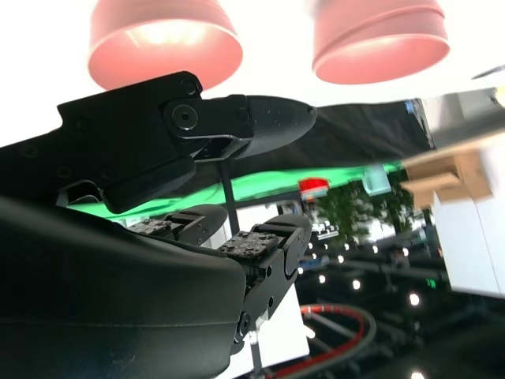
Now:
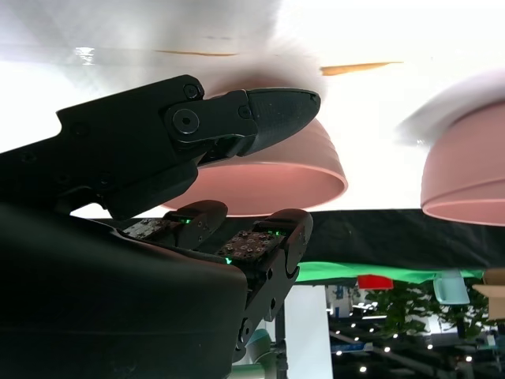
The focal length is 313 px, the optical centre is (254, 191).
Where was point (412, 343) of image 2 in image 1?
[361, 250]
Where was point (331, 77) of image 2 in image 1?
out of view
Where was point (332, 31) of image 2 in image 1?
out of view
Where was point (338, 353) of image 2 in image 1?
[301, 271]
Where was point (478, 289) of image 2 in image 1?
[405, 186]
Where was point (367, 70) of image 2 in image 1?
out of view
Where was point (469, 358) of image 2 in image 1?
[405, 250]
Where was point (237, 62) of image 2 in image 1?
out of view
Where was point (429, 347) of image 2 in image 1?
[375, 251]
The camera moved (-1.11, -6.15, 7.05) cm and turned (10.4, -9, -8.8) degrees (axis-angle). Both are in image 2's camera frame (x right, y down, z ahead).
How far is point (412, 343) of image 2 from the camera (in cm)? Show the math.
Same point in image 1: (361, 250)
Lens distortion: small
Without the rotation = (361, 250) rotated by (-10.4, 9, 8.8) degrees = (411, 340)
Disparity in y = 340 − 343 = -3 px, too small to triangulate
Depth ≈ 474.2 cm
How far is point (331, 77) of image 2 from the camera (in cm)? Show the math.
Same point in image 1: out of view, so can't triangulate
Depth ≈ 19.1 cm
